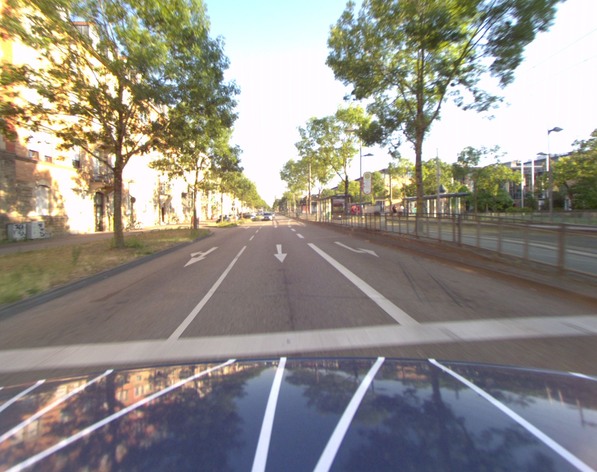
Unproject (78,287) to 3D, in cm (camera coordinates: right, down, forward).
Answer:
(-507, 118, 649)

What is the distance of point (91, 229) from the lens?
2257 centimetres

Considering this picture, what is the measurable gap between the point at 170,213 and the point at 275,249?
3350 cm

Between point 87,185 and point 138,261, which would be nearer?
point 138,261

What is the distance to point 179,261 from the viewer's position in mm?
10366

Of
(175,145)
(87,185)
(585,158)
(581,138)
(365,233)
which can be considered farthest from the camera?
(585,158)

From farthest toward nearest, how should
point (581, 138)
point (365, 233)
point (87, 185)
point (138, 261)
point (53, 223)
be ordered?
point (581, 138), point (87, 185), point (53, 223), point (365, 233), point (138, 261)

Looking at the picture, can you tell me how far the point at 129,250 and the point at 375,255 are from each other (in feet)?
31.3

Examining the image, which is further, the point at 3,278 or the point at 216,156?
the point at 216,156

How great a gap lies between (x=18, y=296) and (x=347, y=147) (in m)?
19.3

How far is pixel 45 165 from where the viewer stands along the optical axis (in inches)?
693

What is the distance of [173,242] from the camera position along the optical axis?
611 inches

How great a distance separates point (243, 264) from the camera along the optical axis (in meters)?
9.37

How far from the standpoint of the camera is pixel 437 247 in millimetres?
9847

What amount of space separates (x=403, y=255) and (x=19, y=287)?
34.3 feet

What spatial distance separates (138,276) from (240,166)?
17534 mm

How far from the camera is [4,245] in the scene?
14417 mm

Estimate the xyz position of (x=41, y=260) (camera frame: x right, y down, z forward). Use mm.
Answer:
(-8942, 852, 9664)

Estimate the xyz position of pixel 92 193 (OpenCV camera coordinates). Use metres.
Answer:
(-16.67, -3.45, 22.35)

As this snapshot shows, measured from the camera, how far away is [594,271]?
6.58 m

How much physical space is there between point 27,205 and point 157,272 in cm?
1467

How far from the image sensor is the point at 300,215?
2143 inches
